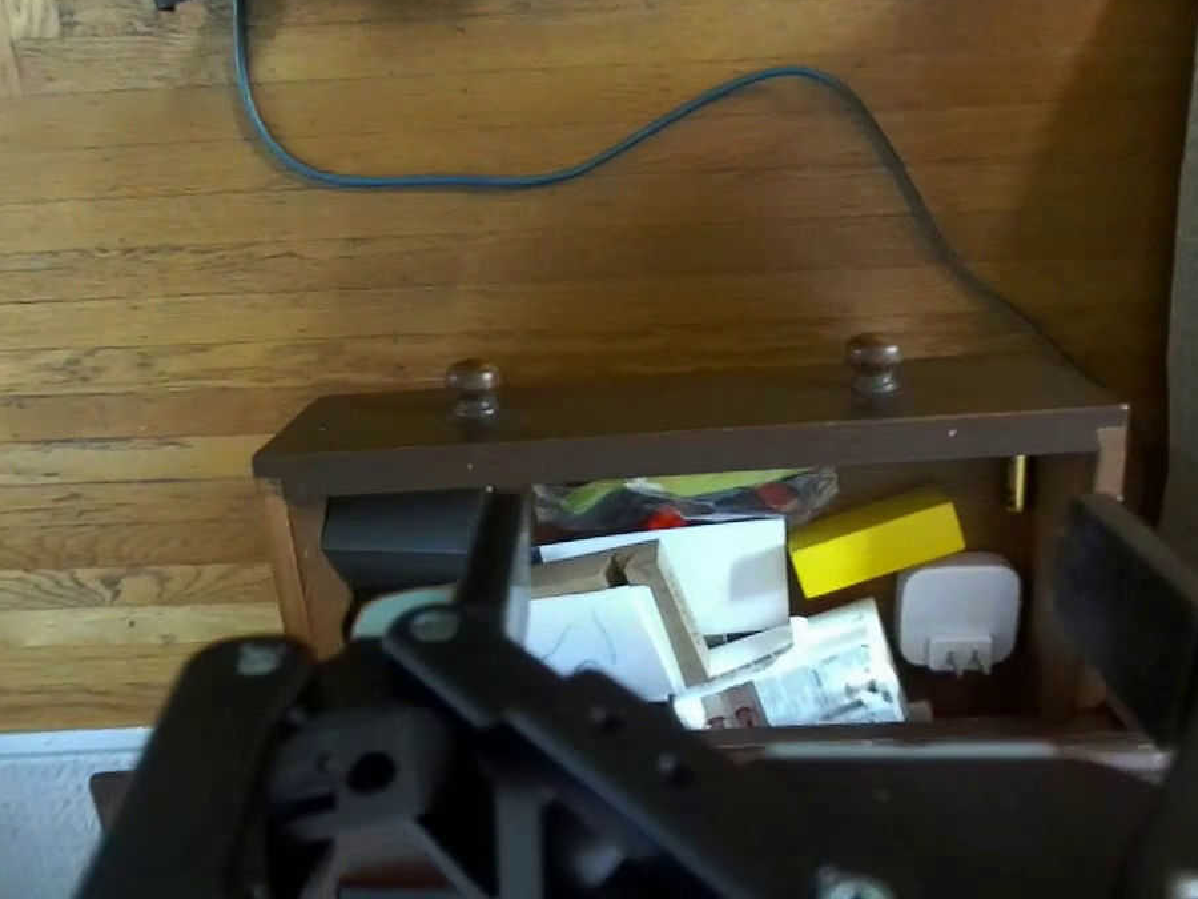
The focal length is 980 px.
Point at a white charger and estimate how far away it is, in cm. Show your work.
Position in the image: (959, 606)
Endpoints: (895, 613), (1020, 613)
Size in the image = 1020 − 895 = 125 px
Physical size ≈ 6.2 cm
Distance = focal length × physical size / size in the image = 980 × 6.2 / 125 = 48.6 cm
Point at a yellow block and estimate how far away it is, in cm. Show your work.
Position in the image: (875, 542)
Endpoints: (792, 566), (957, 515)
Size in the image = √((957 − 792)² + (566 − 515)²) = 173 px
Physical size ≈ 8.2 cm
Distance = focal length × physical size / size in the image = 980 × 8.2 / 173 = 46.5 cm
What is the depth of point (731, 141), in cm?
97.5
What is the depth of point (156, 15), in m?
0.959
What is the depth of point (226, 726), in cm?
9.6
